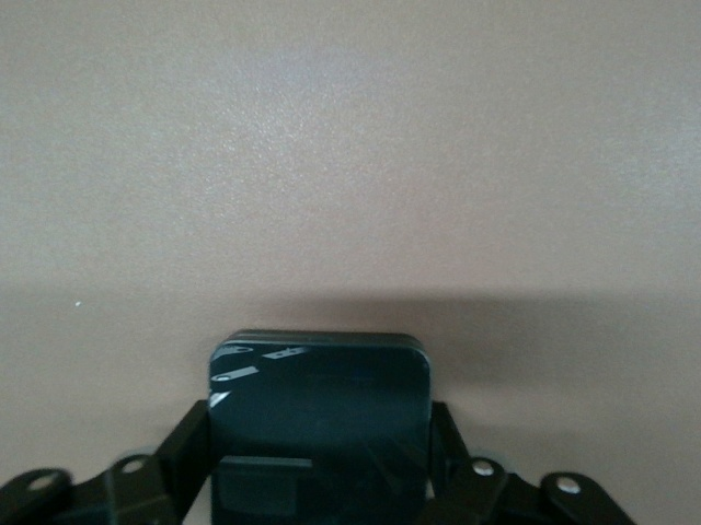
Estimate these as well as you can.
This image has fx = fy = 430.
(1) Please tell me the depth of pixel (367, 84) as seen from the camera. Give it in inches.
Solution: 5.7 in
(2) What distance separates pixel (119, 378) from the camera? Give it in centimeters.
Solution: 15.5 cm
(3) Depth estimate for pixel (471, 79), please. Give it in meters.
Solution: 0.143 m
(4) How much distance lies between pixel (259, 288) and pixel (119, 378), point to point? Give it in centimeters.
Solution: 6.2 cm
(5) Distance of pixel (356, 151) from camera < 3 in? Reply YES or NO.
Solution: NO
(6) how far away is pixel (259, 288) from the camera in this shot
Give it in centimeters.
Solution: 15.0 cm
